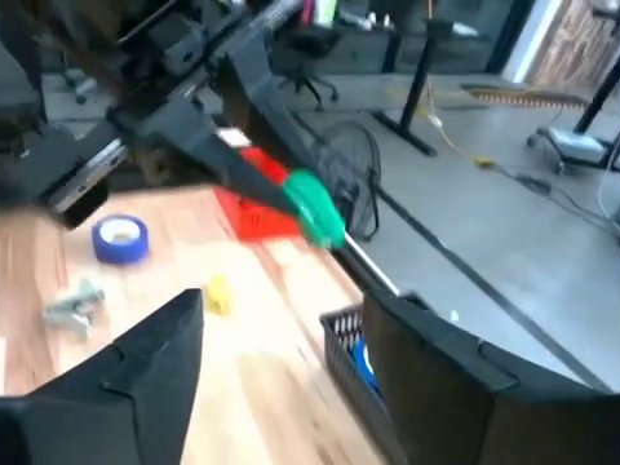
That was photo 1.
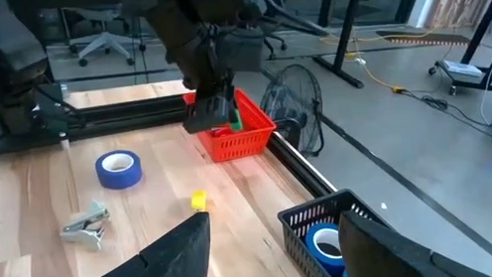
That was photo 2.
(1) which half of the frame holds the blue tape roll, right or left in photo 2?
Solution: left
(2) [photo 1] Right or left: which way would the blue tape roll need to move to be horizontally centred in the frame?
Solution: right
